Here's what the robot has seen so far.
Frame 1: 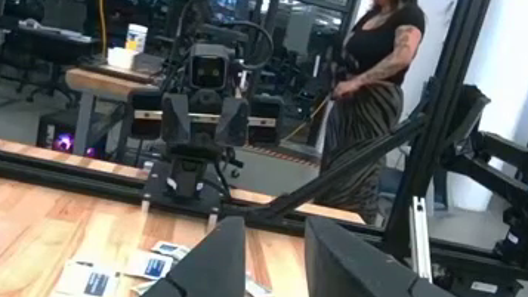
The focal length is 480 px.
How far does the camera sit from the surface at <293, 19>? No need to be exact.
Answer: It's roughly 454 centimeters from the lens.
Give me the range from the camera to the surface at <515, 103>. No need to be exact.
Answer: It's about 421 centimeters away.
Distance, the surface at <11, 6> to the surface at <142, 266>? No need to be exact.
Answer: It comes to 429 centimeters.
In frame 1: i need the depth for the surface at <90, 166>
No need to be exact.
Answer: Maybe 84 centimeters.
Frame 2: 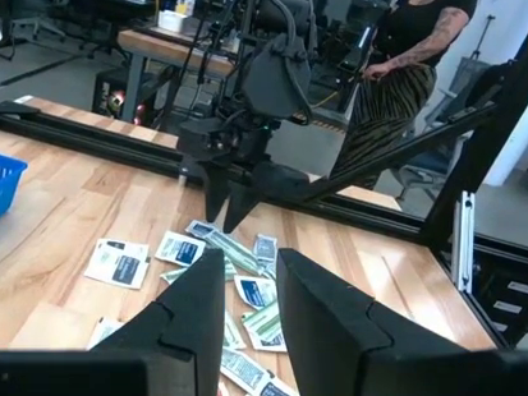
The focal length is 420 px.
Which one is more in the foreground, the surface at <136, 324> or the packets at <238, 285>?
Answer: The surface at <136, 324>, I think.
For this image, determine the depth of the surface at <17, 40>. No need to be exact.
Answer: About 393 centimeters from the camera.
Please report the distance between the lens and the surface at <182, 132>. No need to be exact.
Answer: The camera is 45 centimeters from the surface at <182, 132>.
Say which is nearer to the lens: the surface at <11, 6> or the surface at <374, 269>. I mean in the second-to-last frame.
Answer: The surface at <374, 269> is nearer.
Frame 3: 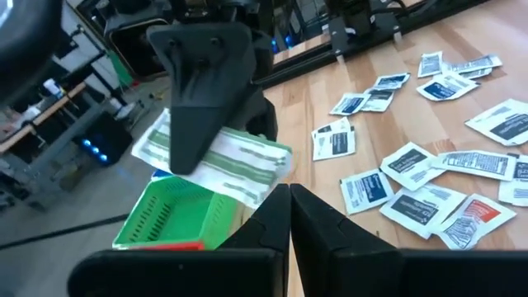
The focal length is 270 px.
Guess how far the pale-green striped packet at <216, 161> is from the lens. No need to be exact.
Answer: That's 14 centimeters.
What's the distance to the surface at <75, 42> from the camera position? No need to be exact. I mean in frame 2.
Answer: 445 centimeters.
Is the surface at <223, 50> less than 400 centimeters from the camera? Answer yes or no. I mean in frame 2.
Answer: Yes
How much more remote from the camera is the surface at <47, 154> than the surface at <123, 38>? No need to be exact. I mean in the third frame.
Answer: My estimate is 259 centimeters.
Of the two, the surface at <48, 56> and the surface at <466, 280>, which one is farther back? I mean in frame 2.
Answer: The surface at <48, 56>, it's more distant.
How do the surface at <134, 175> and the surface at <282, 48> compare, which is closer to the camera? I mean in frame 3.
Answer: Going with the surface at <282, 48>.
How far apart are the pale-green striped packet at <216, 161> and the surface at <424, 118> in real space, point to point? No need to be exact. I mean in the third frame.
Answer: Roughly 29 centimeters in a straight line.
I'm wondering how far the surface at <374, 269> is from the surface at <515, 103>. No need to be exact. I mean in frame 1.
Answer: I get 466 centimeters.
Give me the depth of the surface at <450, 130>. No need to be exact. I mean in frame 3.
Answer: Approximately 30 centimeters.
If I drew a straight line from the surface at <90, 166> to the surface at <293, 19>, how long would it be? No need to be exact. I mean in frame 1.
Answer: Best guess: 395 centimeters.
